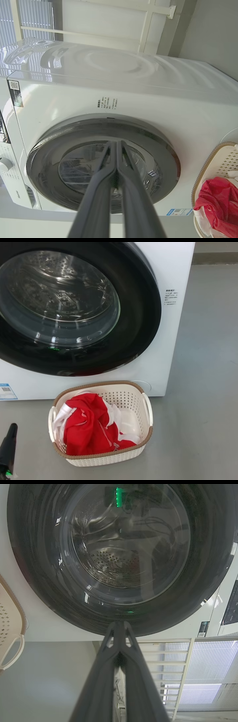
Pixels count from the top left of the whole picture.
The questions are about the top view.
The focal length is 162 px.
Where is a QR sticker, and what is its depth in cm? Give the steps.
Location: (15, 93)
Edge pixels: (12, 80), (18, 106)
Span in the image = sqrt((18 - 12)^2 + (106 - 80)^2) = 27 px
Real span ≈ 6.5 cm
Distance = focal length * real span / span in the image = 162 * 6.5 / 27 = 39.0 cm
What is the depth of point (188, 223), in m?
0.808
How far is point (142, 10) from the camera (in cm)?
112.5
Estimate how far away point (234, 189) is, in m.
0.453
